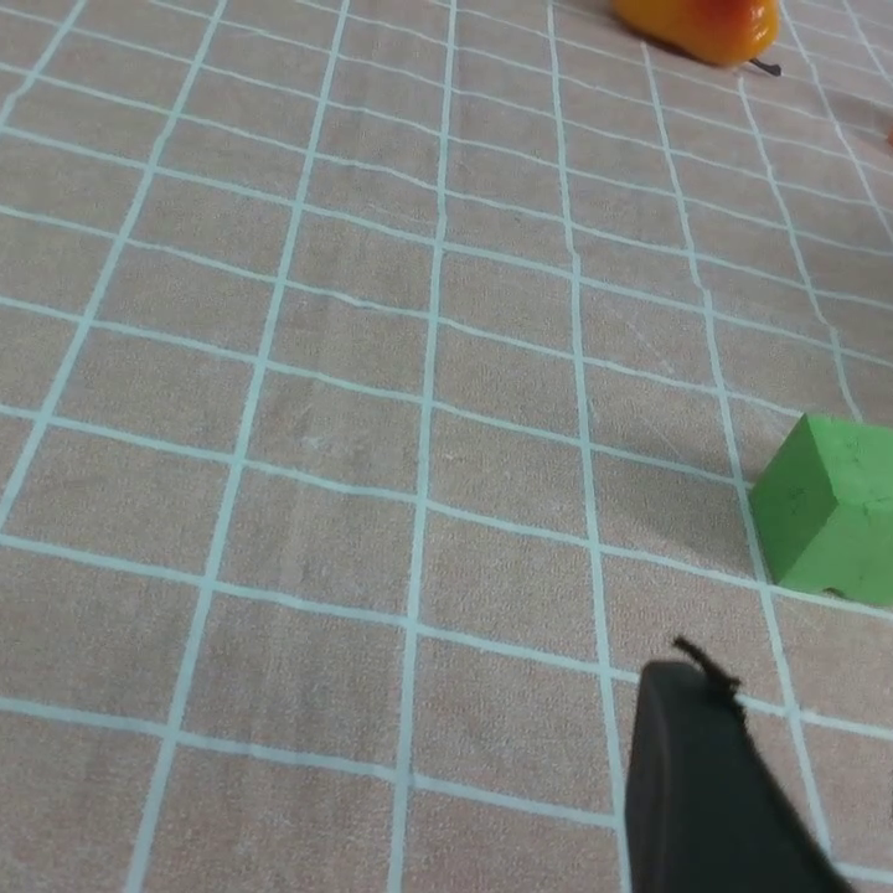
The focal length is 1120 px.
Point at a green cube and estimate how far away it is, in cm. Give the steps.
Pixel: (848, 510)
Endpoints: (838, 596), (869, 426)
Size in the image = √((869 - 838)² + (596 - 426)²) = 173 px
True size ≈ 4.4 cm
Depth = focal length × true size / size in the image = 1120 × 4.4 / 173 = 28.5 cm
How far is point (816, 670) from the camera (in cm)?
26.9
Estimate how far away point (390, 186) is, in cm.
38.4
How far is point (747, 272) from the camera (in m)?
0.407
